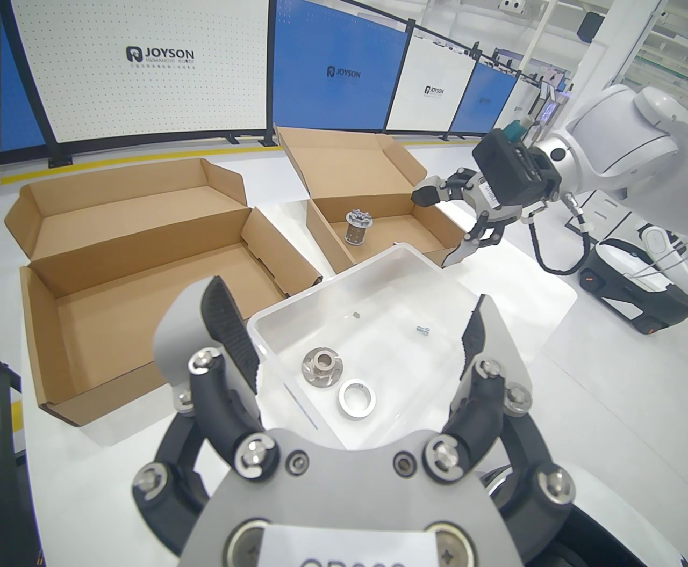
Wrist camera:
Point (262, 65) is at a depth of 1.532 m.
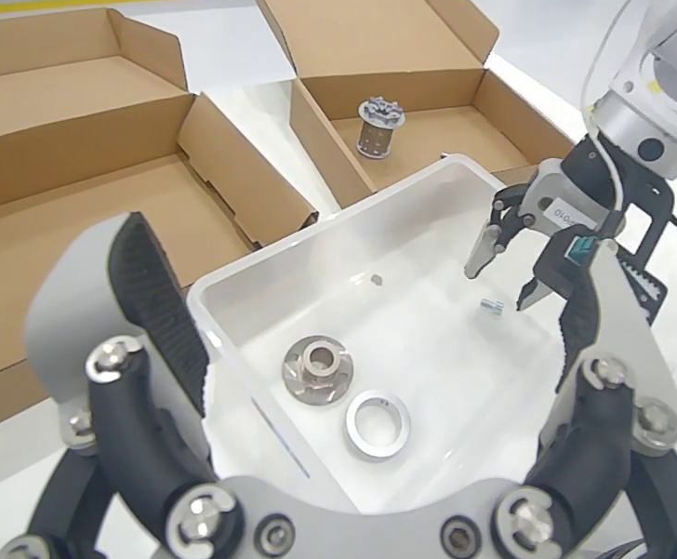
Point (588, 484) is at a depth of 0.070 m.
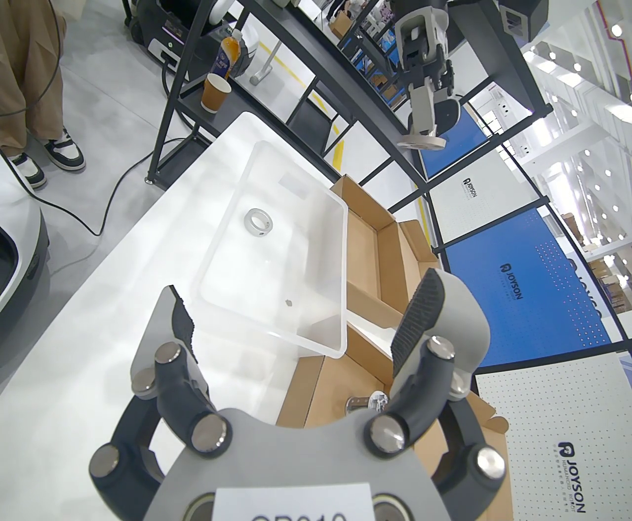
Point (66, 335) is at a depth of 0.206 m.
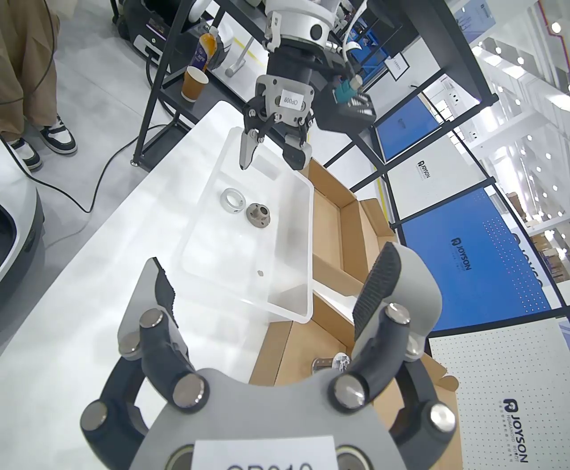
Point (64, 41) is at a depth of 1.051 m.
